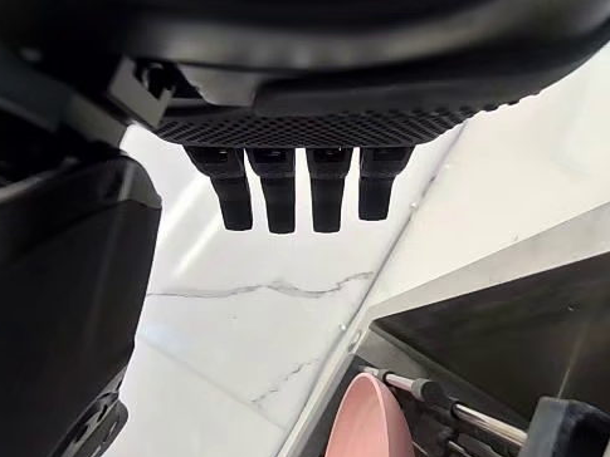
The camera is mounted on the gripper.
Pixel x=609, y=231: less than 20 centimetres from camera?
yes
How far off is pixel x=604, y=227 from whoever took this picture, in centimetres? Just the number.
11.8
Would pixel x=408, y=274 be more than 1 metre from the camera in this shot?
no
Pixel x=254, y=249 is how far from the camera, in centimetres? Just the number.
60.3
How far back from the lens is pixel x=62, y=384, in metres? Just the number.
0.060
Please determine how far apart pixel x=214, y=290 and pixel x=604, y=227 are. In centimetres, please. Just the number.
53.1
